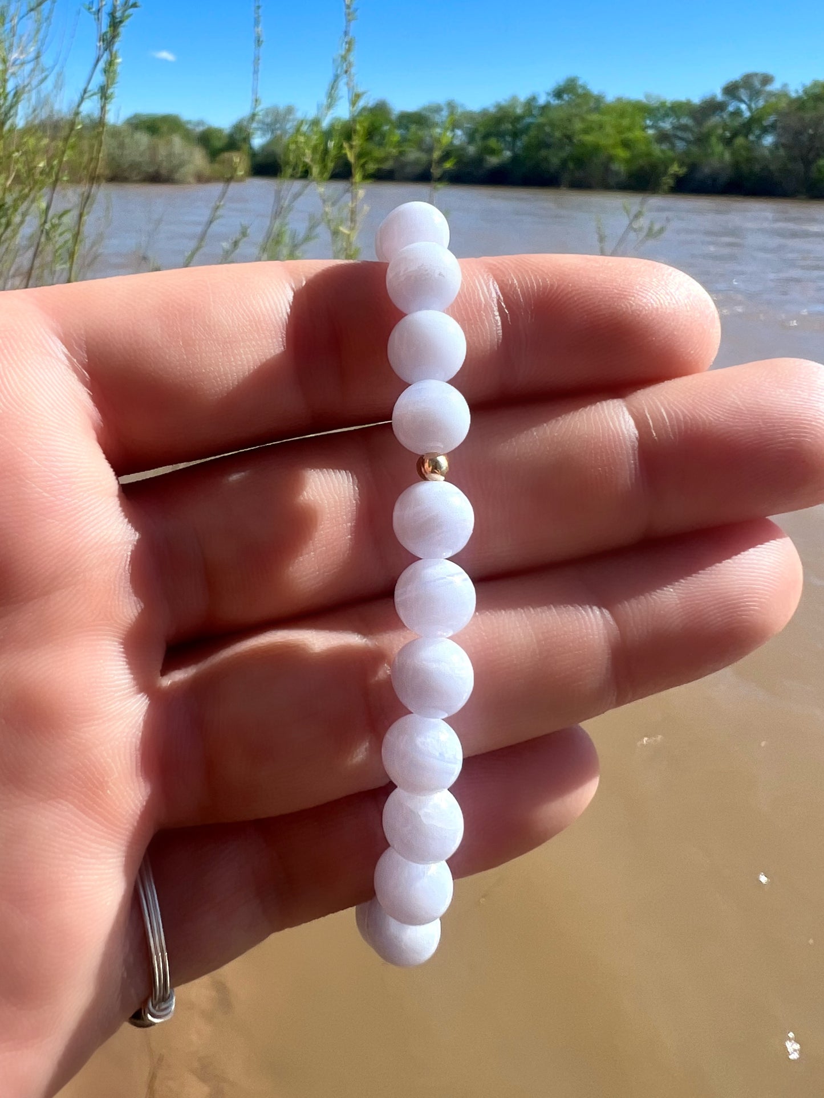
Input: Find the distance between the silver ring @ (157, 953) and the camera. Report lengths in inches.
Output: About 4.1 inches
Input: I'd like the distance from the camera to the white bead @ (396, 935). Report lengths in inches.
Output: About 4.1 inches
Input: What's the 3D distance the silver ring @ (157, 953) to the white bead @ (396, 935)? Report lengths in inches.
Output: About 0.9 inches
